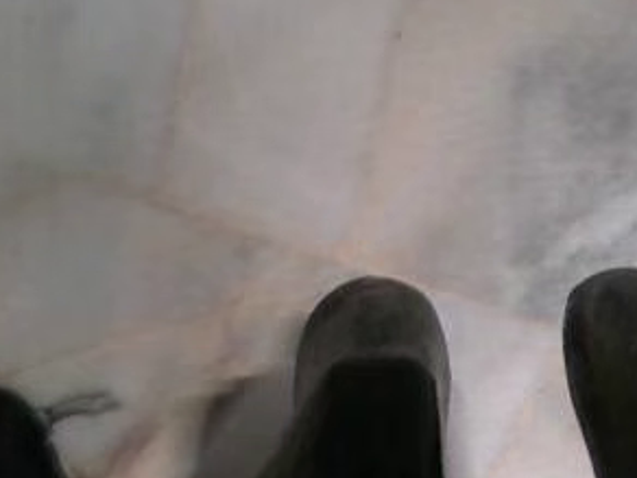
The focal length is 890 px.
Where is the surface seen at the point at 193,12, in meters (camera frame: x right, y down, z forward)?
(-0.091, -0.167, 0.660)

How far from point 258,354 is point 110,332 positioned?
4.36 inches

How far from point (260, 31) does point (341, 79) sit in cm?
6.9

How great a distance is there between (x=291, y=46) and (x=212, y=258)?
0.17 meters

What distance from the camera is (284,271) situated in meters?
0.65

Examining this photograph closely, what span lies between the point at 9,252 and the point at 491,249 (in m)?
0.36

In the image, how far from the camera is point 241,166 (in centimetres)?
65.3

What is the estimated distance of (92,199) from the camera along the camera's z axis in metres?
0.66

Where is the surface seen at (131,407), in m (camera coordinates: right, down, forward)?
(-0.136, 0.124, 0.654)

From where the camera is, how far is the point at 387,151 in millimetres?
645

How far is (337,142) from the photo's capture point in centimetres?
64.8

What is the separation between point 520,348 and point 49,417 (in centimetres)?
35.1

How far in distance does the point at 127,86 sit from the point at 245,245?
0.15 meters

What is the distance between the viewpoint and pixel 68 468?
658 mm

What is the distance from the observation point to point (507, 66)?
638 millimetres

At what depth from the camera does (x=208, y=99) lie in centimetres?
65.7

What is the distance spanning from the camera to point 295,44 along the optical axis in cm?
65.3

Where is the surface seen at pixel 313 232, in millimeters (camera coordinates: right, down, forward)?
(-3, -4, 647)
